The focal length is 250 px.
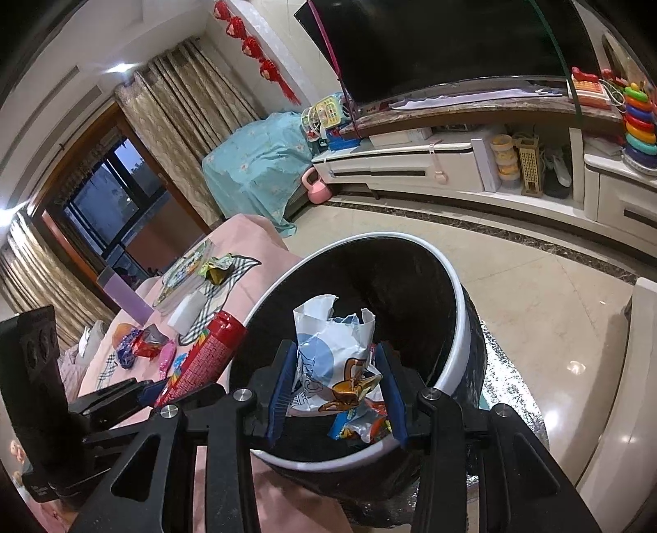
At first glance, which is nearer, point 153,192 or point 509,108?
point 509,108

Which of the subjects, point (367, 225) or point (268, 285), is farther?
point (367, 225)

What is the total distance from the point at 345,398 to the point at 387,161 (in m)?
1.153

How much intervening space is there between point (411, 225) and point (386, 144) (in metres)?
0.397

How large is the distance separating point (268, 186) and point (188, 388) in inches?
63.70

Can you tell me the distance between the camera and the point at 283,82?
4.608 feet

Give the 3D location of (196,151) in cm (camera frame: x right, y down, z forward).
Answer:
(-132.7, -125.6, 193.8)

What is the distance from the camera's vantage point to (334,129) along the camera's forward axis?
1299 millimetres

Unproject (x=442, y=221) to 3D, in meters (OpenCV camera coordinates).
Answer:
(0.454, -0.254, 0.971)

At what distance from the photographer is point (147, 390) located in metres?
0.132

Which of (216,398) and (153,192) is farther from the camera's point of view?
(153,192)

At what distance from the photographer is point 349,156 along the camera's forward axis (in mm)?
1222

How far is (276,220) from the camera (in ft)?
5.416

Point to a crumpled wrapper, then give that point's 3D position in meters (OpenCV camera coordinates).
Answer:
[332, 365], at (0.000, 0.033, 0.095)

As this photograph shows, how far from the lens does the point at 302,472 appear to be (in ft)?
0.359

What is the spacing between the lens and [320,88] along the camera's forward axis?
139.3cm

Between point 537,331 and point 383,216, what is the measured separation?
923 millimetres

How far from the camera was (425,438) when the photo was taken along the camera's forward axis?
0.062m
